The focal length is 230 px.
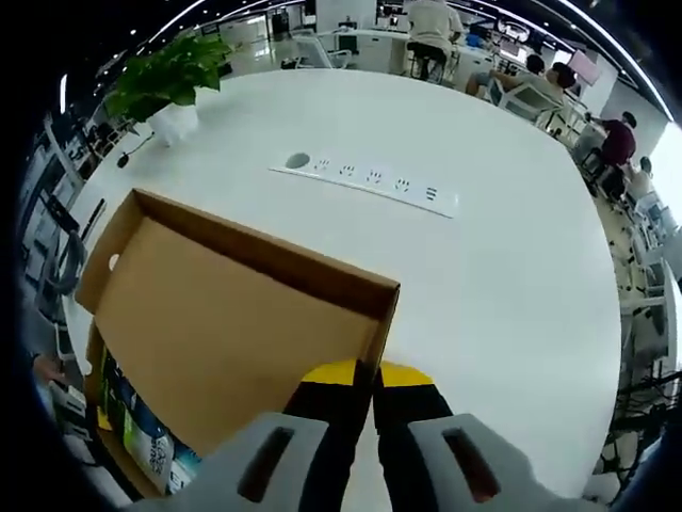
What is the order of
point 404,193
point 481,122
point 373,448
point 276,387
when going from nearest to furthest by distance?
point 276,387 < point 373,448 < point 404,193 < point 481,122

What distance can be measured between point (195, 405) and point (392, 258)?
240 millimetres

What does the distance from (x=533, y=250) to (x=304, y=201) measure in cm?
34.2

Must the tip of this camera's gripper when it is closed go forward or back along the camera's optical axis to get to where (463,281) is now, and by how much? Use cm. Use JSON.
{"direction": "forward", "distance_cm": 11.2}

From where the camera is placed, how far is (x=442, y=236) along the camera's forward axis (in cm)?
26.7

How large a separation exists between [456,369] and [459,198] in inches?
9.14

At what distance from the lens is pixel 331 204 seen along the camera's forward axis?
0.286 meters

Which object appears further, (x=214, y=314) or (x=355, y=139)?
(x=355, y=139)

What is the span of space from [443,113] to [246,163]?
459 millimetres

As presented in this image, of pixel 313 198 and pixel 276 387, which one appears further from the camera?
pixel 313 198

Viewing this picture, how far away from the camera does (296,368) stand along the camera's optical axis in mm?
121

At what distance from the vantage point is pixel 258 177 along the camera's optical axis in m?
0.312

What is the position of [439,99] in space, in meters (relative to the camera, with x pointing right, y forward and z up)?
(0.227, 0.485, 0.453)

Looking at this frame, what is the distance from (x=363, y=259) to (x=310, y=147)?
233 millimetres

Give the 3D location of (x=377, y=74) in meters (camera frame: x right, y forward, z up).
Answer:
(0.066, 0.580, 0.648)

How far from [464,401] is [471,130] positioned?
1.710 ft

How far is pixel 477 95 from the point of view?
1.670 metres

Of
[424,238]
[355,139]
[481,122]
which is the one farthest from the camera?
[481,122]

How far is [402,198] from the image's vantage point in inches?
11.52

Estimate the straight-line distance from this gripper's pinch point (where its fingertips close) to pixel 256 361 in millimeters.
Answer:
77

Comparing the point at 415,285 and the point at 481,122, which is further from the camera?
the point at 481,122

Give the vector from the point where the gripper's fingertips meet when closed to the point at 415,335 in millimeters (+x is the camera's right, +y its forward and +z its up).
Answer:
(45, 85, -20)

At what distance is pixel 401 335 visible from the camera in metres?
0.212

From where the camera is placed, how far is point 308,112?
415mm

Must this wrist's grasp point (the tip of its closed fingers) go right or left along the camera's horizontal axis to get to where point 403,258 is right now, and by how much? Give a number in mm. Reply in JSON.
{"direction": "right", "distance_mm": 39}

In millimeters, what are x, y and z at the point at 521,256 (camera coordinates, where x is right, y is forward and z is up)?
(230, 258, 6)

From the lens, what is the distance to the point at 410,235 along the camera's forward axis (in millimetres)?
267
